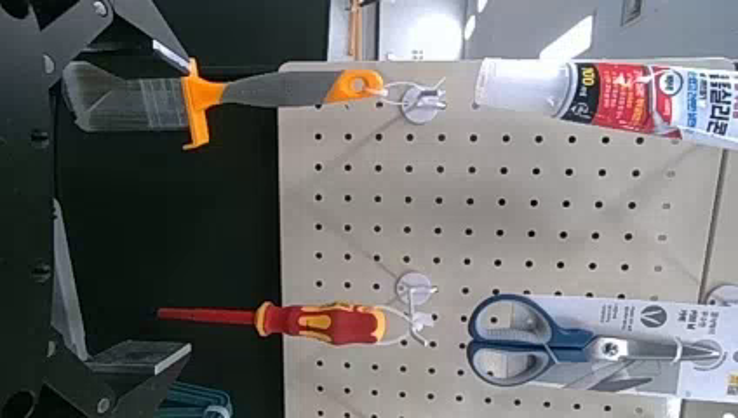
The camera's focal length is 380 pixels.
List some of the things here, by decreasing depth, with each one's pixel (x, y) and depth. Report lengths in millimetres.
1. white hook: [415, 289]; 370 mm
2. beige pegboard: [483, 202]; 355 mm
3. red yellow screwdriver: [333, 323]; 286 mm

